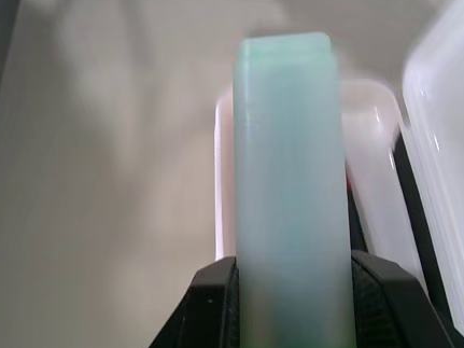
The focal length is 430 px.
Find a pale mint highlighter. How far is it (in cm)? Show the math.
Pixel: (289, 223)
Edges: (238, 267), (351, 262)
Size in the image = √((351 − 238)² + (267 − 262)²) = 113 px
True size ≈ 2.4 cm
Depth = focal length × true size ÷ size in the image = 430 × 2.4 ÷ 113 = 9.1 cm
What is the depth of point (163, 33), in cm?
27.0
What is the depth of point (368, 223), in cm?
20.2
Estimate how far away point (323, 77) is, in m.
0.10
